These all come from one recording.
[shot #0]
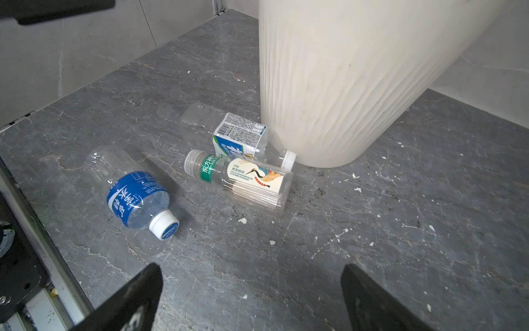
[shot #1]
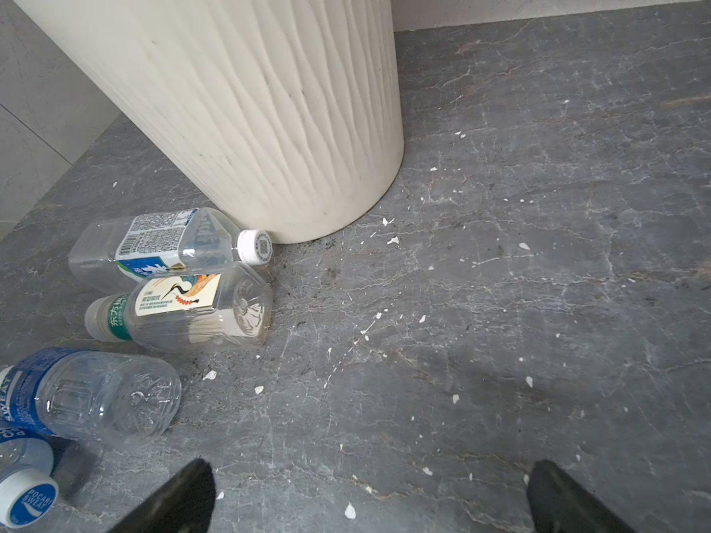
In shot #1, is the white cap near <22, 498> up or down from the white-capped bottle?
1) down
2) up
1
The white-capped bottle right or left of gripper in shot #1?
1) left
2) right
1
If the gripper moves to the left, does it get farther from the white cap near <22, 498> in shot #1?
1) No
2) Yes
1
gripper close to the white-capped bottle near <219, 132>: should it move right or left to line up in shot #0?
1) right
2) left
2
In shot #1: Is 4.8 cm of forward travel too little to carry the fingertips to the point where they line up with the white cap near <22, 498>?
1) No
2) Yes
2
